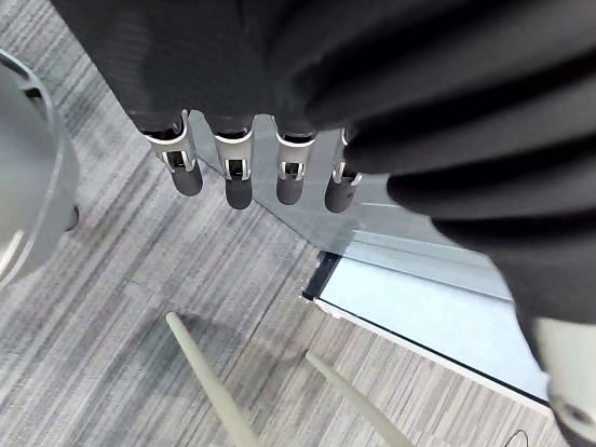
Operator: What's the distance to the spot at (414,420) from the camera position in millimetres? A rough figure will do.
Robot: 1284 mm.
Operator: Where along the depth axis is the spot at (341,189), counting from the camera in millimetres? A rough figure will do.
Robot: 159 mm.
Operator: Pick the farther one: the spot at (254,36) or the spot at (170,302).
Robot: The spot at (170,302).
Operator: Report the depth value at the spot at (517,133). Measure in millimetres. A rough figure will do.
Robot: 55 mm.
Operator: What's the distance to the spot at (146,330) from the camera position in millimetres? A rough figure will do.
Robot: 624 mm.
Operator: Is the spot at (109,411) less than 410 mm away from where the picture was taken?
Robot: No.
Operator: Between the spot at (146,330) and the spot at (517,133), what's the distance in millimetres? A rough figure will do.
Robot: 694 mm.
